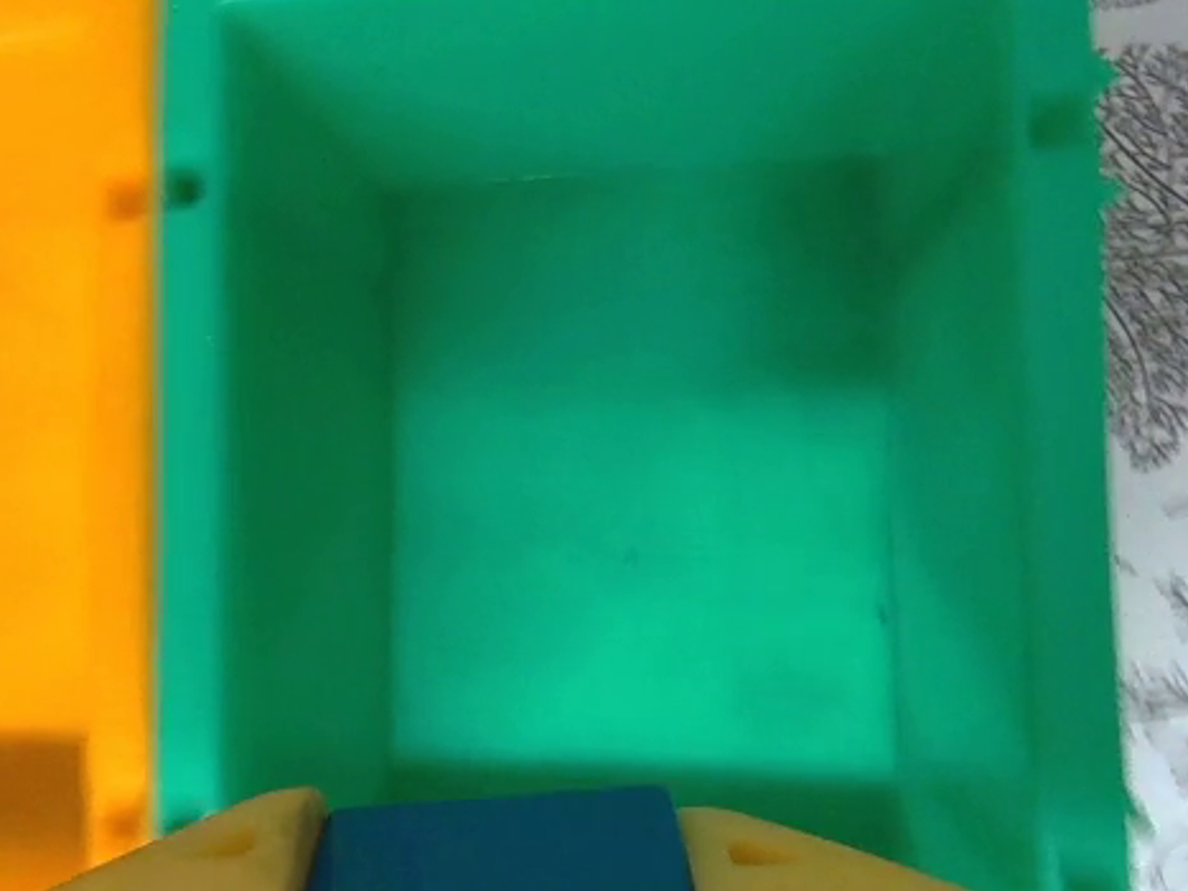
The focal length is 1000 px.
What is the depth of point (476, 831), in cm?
7.3
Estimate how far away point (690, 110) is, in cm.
17.4
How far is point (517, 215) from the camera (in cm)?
20.5
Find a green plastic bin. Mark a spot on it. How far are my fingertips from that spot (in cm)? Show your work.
Where the fingertips would meet: pixel (498, 851), depth: about 9.3 cm
Green plastic bin: pixel (634, 258), depth: about 20.0 cm
Ahead = object depth - fingertip depth = 20.0 - 9.3 = 10.7 cm
Right of the fingertips: about 2.9 cm
Down from the fingertips: about -7.9 cm
Straight-line distance = sqrt(ahead^2 + right^2 + down^2) = sqrt(10.7^2 + 2.9^2 + (-7.9)^2) = 13.6 cm
